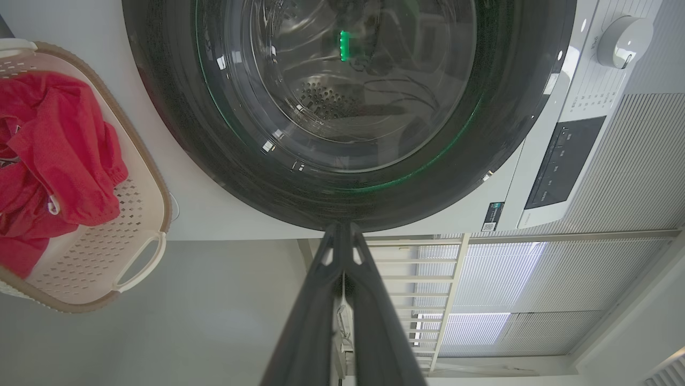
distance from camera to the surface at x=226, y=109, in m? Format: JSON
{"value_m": 0.325}
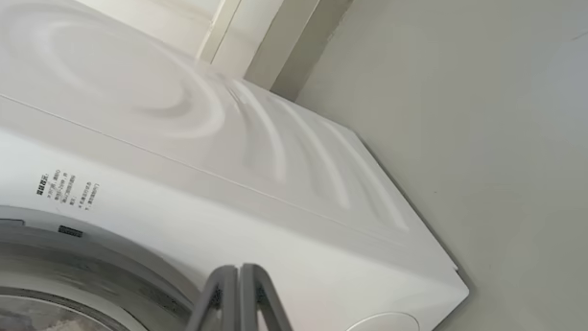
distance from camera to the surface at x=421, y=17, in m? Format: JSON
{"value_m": 0.878}
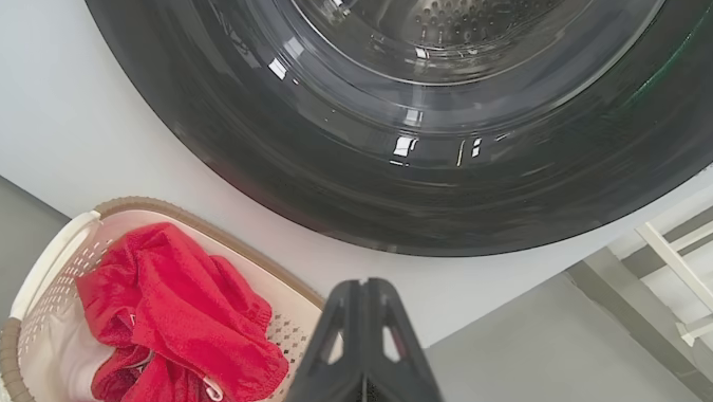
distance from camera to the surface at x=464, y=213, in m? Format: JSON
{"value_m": 0.399}
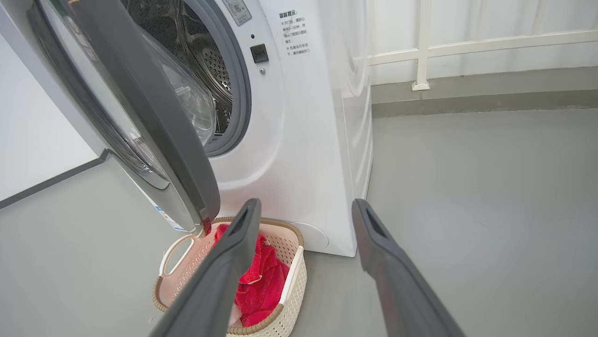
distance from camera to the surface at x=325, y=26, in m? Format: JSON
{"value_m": 0.269}
